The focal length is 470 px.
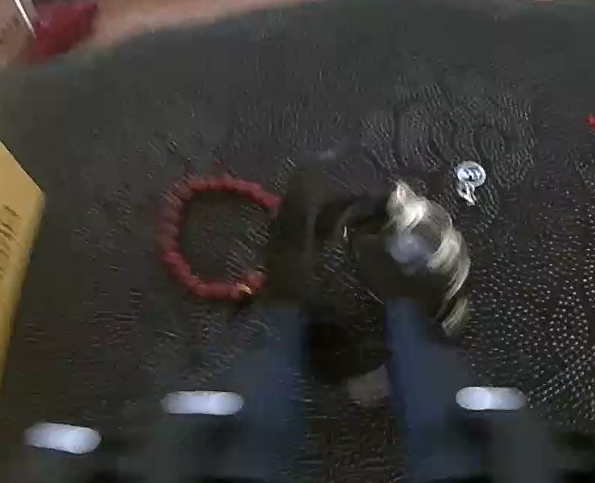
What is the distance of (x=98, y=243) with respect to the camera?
8.82 inches

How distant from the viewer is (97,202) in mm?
240

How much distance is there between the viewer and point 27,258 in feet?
0.739

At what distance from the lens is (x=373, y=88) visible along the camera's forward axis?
0.244 metres

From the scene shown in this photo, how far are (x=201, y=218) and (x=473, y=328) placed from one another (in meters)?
0.132

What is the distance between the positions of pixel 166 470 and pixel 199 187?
0.569 ft

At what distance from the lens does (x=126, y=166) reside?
24.9 centimetres

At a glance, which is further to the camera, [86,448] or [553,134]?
[553,134]

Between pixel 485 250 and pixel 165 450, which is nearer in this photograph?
pixel 165 450

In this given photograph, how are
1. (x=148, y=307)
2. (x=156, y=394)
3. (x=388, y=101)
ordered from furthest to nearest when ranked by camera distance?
(x=388, y=101) > (x=148, y=307) > (x=156, y=394)

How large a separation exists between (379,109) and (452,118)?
0.129 ft

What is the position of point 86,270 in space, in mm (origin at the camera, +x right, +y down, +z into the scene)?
(-106, 17, 217)

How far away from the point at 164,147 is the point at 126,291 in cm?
8.8

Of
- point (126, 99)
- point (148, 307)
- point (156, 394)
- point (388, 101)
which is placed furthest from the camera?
point (126, 99)

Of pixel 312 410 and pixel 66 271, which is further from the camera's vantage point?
pixel 66 271

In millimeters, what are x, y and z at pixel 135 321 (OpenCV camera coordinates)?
(-73, 37, 198)

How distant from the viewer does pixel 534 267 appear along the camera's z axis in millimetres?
175

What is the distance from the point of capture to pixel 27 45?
119.1 cm

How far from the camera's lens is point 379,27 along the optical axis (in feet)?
0.897

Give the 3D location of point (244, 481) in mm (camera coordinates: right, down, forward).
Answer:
(-10, 40, 71)

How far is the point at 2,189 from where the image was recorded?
20.7 centimetres

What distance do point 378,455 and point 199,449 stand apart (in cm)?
10.0

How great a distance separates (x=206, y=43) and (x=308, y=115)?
11.3 centimetres
